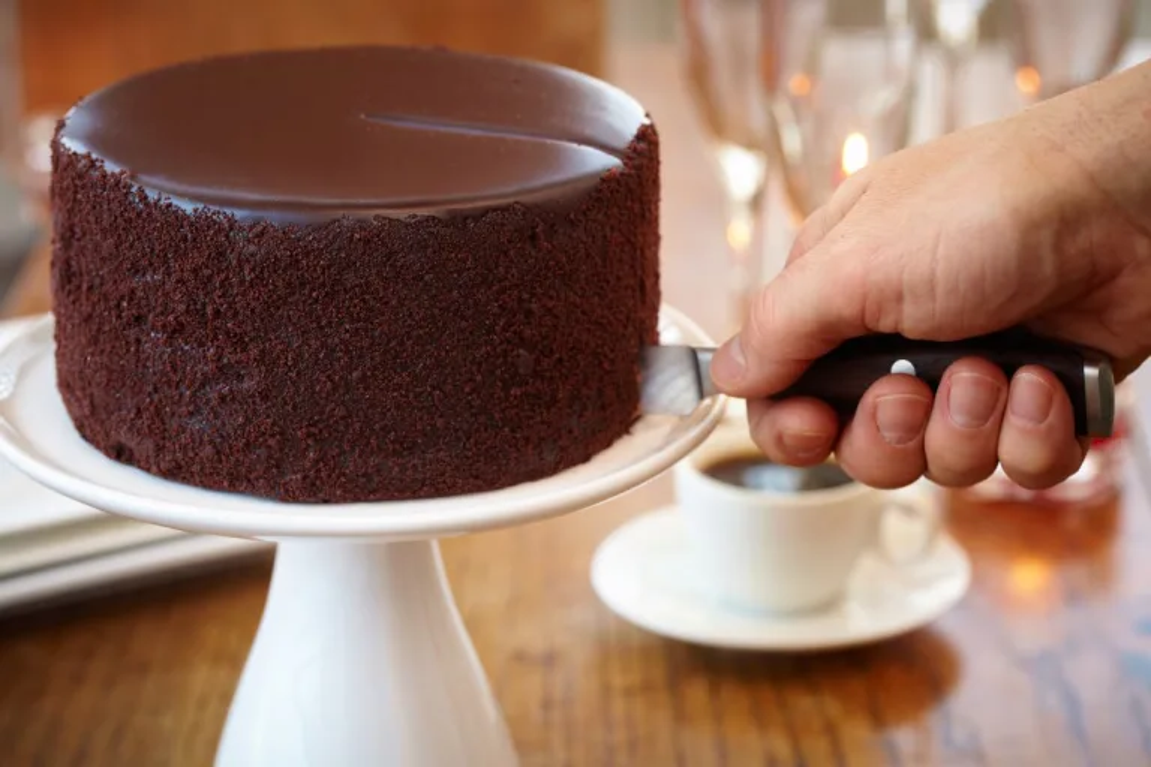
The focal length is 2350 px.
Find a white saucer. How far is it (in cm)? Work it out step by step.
Location: (694, 619)
Endpoints: (592, 583), (955, 604)
Size in pixels = √((955 − 592)² + (604 − 583)²) = 364 px
Actual size ≈ 14.0 cm
Depth = focal length × actual size ÷ size in pixels = 2350 × 14.0 ÷ 364 = 90.4 cm
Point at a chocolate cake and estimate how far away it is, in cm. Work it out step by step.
Location: (352, 271)
Endpoints: (56, 280), (654, 262)
Size in pixels = √((654 − 56)² + (280 − 262)²) = 598 px
Actual size ≈ 18.3 cm
Depth = focal length × actual size ÷ size in pixels = 2350 × 18.3 ÷ 598 = 71.9 cm
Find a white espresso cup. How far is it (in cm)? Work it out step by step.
Location: (789, 531)
Endpoints: (684, 522), (932, 546)
Size in pixels = √((932 − 684)² + (546 − 522)²) = 249 px
Actual size ≈ 9.4 cm
Depth = focal length × actual size ÷ size in pixels = 2350 × 9.4 ÷ 249 = 88.7 cm
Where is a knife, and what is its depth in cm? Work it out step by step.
Location: (887, 357)
Endpoints: (640, 370), (1112, 375)
Size in pixels = √((1112 − 640)² + (375 − 370)²) = 472 px
Actual size ≈ 14.8 cm
Depth = focal length × actual size ÷ size in pixels = 2350 × 14.8 ÷ 472 = 73.7 cm
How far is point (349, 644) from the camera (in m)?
0.771
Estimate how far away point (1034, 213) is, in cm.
71.1
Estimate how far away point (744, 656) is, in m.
0.888
